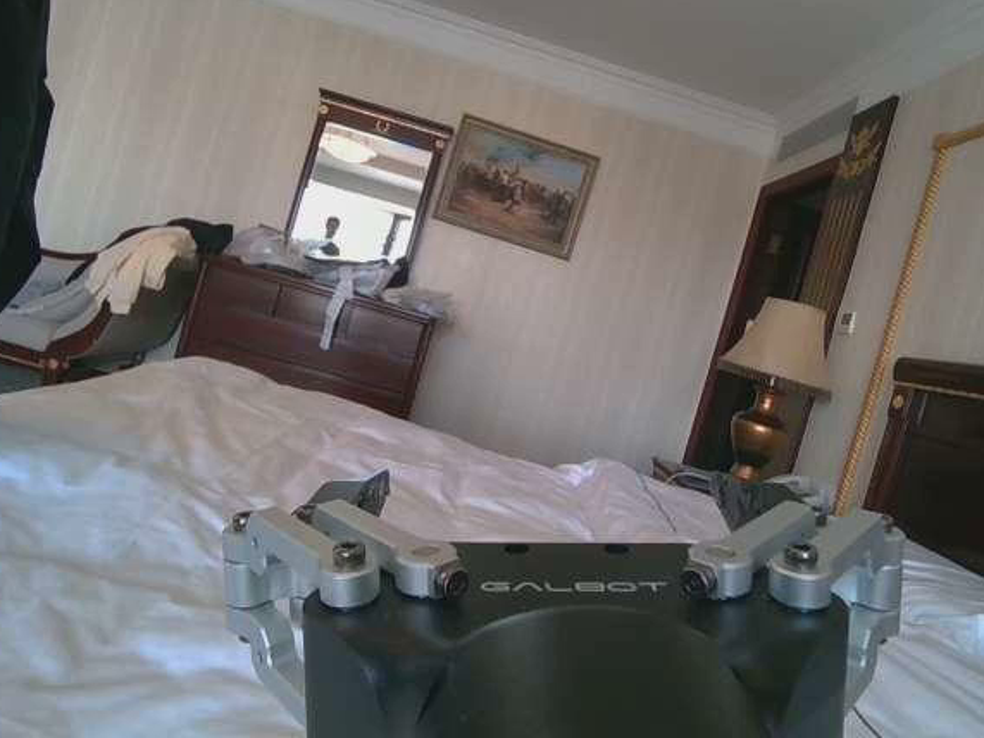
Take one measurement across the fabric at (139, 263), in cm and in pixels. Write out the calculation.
Actual size ≈ 48.2 cm
Edges: (93, 296), (187, 231)
Apparent size = sqrt((187 - 93)^2 + (296 - 231)^2) = 114 px
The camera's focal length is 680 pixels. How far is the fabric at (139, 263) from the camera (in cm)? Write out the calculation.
Depth = focal length * actual size / apparent size = 680 * 48.2 / 114 = 287.5 cm
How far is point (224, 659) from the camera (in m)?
0.58
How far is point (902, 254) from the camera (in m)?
2.42
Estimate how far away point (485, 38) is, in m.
3.80
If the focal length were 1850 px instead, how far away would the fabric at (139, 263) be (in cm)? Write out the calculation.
Depth = focal length * actual size / apparent size = 1850 * 48.2 / 114 = 782.2 cm
